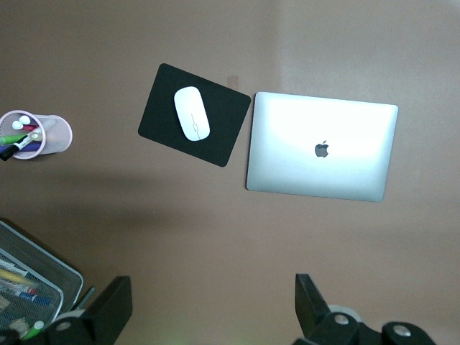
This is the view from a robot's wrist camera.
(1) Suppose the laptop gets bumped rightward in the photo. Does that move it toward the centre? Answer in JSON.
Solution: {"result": "no"}
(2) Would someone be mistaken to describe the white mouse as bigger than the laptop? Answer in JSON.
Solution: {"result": "yes"}
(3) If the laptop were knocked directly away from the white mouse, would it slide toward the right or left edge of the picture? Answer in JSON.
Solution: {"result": "right"}
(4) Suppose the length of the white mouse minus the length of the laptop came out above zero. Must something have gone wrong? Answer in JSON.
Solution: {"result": "yes"}
